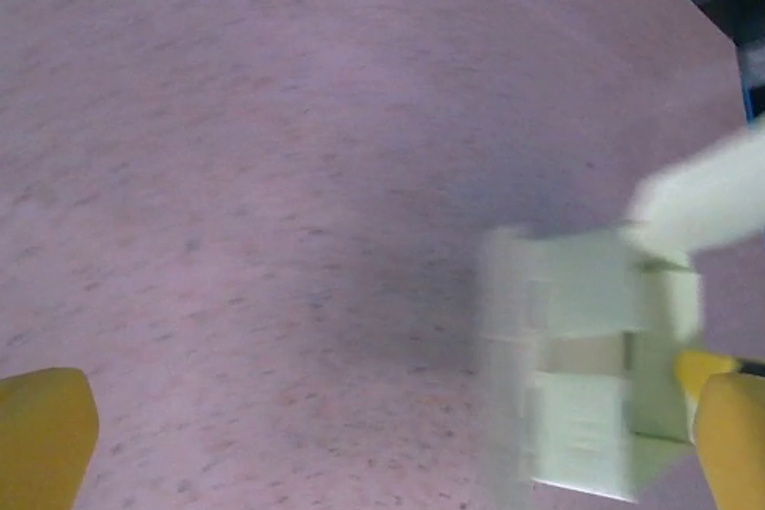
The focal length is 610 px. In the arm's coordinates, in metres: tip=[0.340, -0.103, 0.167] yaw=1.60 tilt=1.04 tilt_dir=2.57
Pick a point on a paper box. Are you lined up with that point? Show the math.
Paper box: at (589, 384)
Spot straight below the gripper: (65, 386)
Offset right in the picture ≈ 0.163 m
Offset up in the picture ≈ 0.001 m
Picture right, in the arm's axes = (cos(yaw), sin(yaw)) = (cos(1.60), sin(1.60)) = (-0.029, 1.000)
Picture up, in the arm's axes = (-sin(yaw), cos(yaw)) = (-1.000, -0.029)
Move = offset right · picture right + offset up · picture up = 0.163 · (-0.029, 1.000) + 0.001 · (-1.000, -0.029) = (-0.006, 0.163) m
Target = tip + move = (0.340, -0.103) + (-0.006, 0.163) = (0.334, 0.060) m
Length of the move = √((-0.006)² + 0.163²) = 0.163 m
Lined up (within 0.02 m)? 0.163 ≥ 0.02, so no
